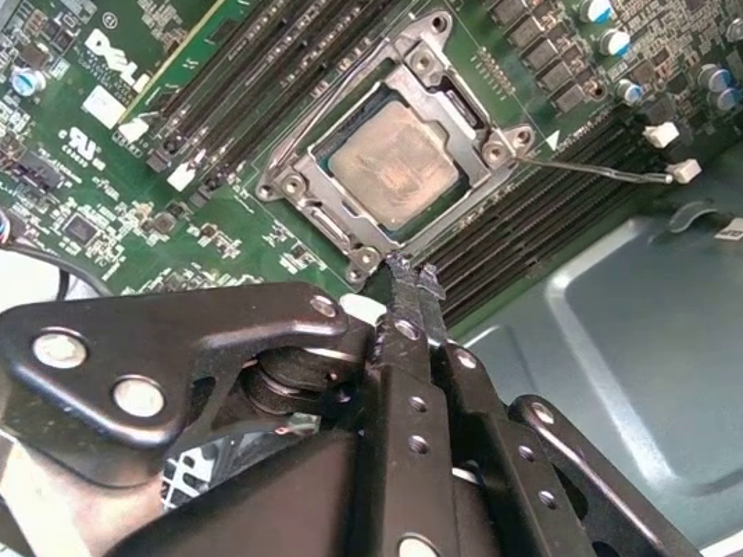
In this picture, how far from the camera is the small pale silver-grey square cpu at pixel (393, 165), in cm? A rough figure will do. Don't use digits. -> twenty-two centimetres
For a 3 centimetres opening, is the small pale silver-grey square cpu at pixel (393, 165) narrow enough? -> no
